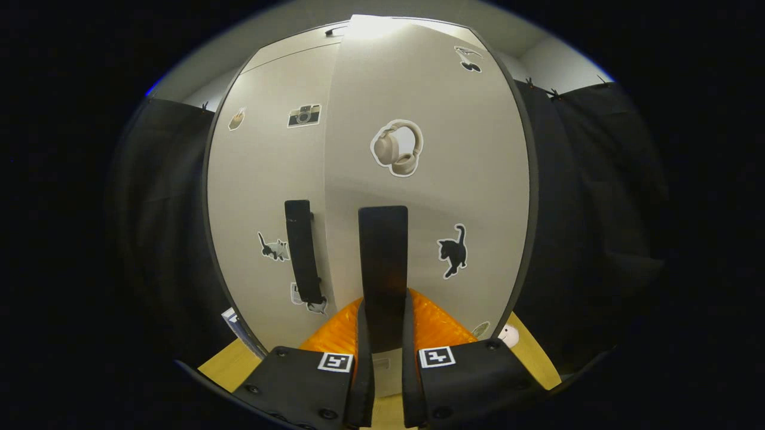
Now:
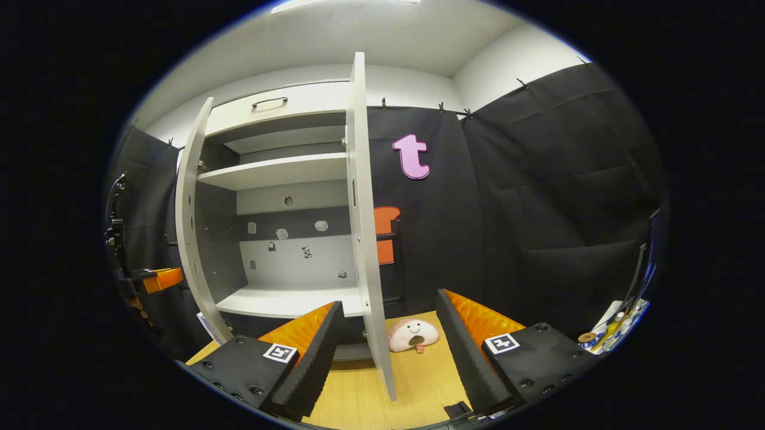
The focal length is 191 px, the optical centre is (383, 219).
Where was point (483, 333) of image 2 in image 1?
on the gripper
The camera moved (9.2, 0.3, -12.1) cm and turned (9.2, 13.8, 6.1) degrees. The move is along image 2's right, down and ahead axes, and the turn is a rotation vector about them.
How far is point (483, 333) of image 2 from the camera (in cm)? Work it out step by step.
Match in image 1: it moves with the camera, so can't triangulate
Depth by eye: about 7.6 cm
